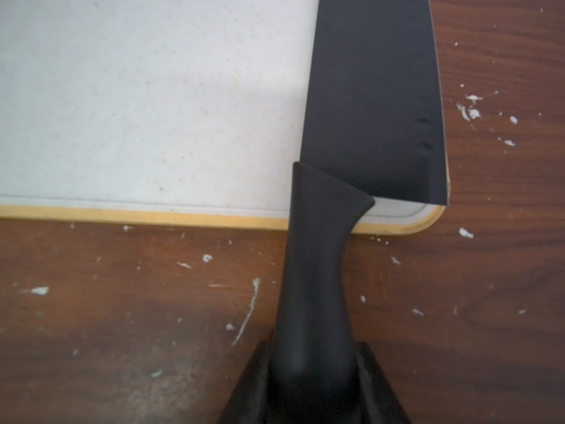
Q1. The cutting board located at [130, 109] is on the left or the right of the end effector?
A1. I'd say left.

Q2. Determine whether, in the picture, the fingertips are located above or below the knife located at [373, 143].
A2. The fingertips appear below the knife located at [373, 143] in the picture.

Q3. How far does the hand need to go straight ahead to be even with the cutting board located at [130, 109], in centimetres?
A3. 6.6 centimetres ahead.

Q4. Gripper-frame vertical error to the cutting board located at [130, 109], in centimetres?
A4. Move 7.8 centimetres up.

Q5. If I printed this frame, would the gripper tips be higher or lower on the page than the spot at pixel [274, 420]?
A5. In the frame, the gripper tips appear higher than the spot at pixel [274, 420].

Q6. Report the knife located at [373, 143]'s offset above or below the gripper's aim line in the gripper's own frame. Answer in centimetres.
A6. Shift 6.3 centimetres up.

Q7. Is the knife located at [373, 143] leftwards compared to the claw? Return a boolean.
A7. false

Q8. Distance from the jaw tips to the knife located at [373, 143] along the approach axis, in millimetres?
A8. 61 millimetres forward.

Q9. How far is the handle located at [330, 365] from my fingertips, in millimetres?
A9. The gap is 26 millimetres.

